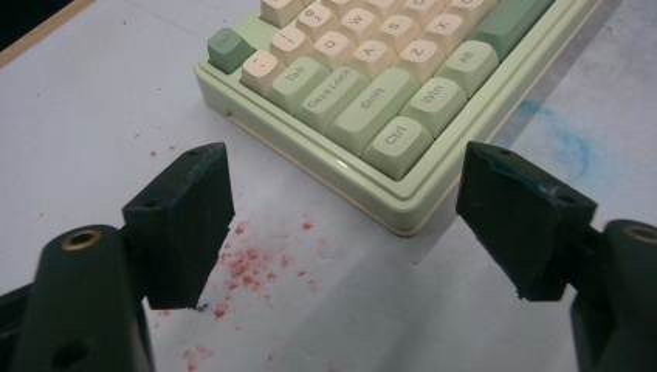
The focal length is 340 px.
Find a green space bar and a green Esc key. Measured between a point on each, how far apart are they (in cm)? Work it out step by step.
Green space bar: pixel (505, 27), depth ≈ 13.9 cm
Green Esc key: pixel (228, 48), depth ≈ 16.3 cm
Offset across the image ≈ 12.2 cm
Depth offset = 16.3 - 13.9 = 2.4 cm
Total distance = √(offset across the image² + depth offset²) = √(12.2² + 2.4²) = 12.4 cm
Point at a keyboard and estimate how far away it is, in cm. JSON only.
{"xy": [366, 82], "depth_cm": 14.4}
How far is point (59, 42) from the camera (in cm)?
29.8
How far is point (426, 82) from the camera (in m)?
0.13
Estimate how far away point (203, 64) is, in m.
0.17
